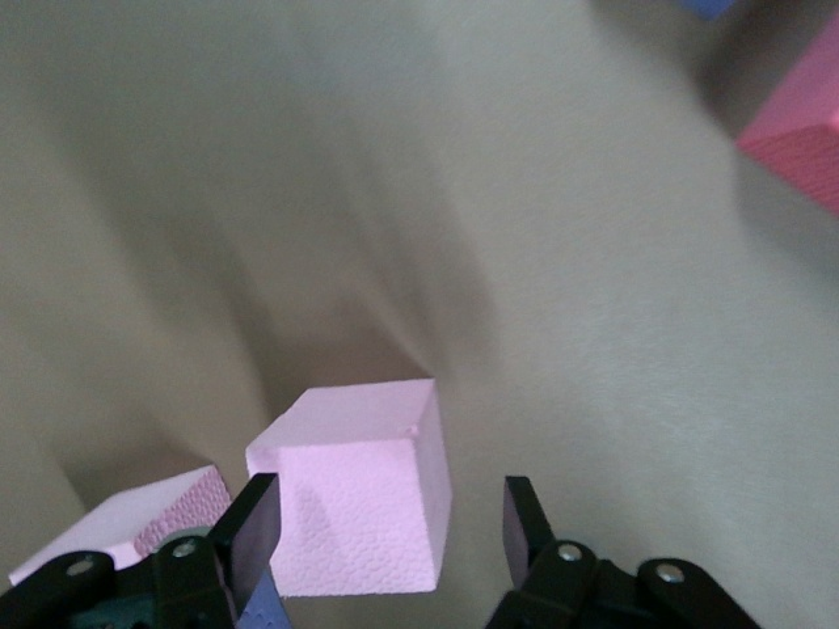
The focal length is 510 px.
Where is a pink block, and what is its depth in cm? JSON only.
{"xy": [357, 452], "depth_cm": 16.4}
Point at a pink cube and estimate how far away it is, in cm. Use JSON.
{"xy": [793, 134], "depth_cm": 15.6}
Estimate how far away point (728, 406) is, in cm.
21.4
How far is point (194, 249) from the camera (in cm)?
22.6
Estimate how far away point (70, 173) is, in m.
0.23
